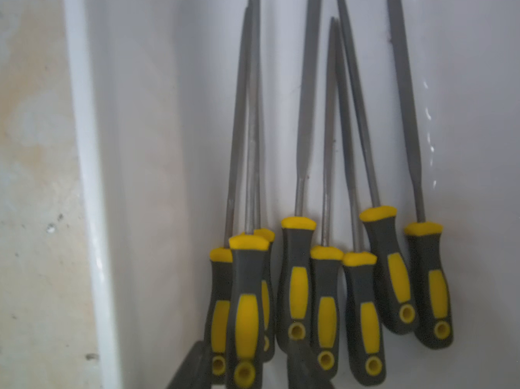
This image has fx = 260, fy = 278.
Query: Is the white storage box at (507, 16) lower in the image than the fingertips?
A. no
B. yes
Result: A. no
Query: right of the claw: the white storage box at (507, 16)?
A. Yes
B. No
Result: A. Yes
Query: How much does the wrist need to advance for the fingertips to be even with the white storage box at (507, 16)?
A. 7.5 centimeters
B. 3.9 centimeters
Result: A. 7.5 centimeters
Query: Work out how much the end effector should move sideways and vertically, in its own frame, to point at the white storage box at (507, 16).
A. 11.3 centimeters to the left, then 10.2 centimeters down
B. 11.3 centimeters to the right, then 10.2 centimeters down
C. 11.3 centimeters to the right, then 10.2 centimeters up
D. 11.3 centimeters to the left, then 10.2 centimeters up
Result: C. 11.3 centimeters to the right, then 10.2 centimeters up
